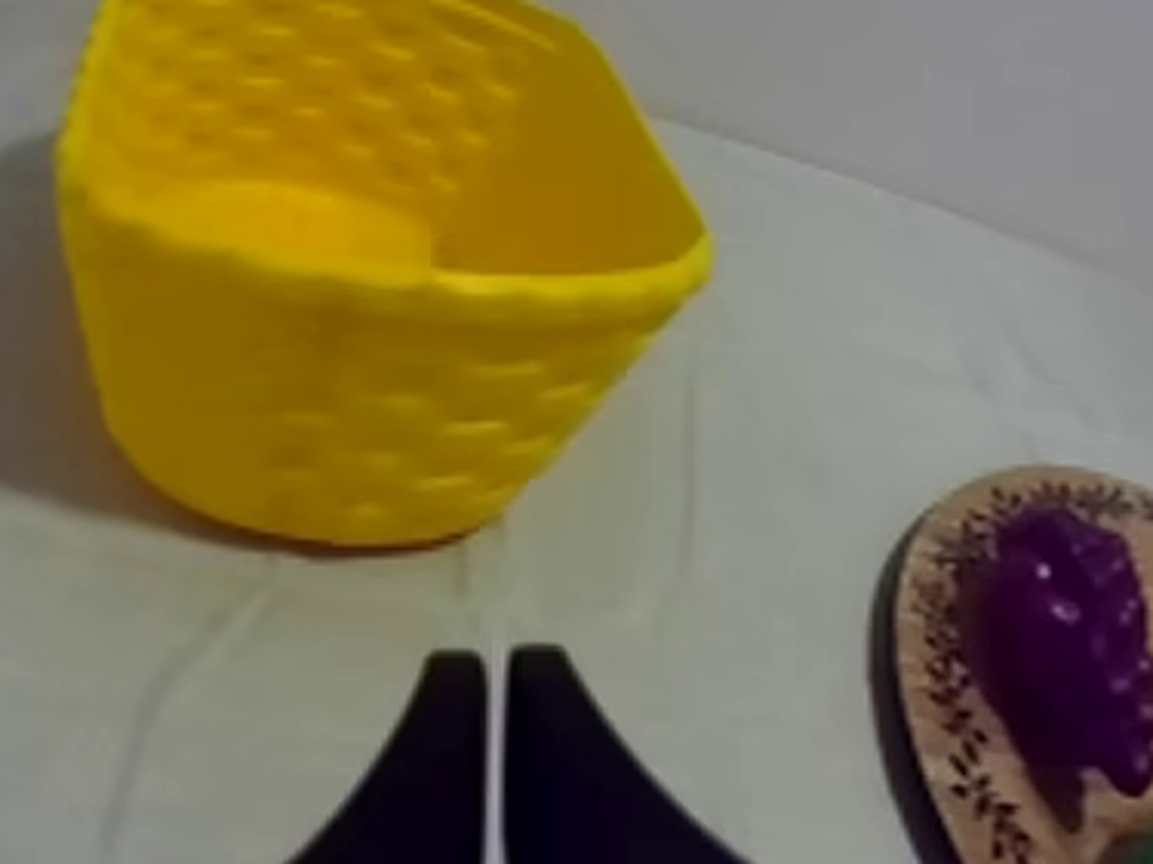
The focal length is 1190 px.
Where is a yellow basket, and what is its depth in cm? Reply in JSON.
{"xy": [339, 345], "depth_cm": 30.6}
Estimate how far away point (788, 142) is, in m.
0.71
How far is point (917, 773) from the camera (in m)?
0.37
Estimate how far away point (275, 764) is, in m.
0.32
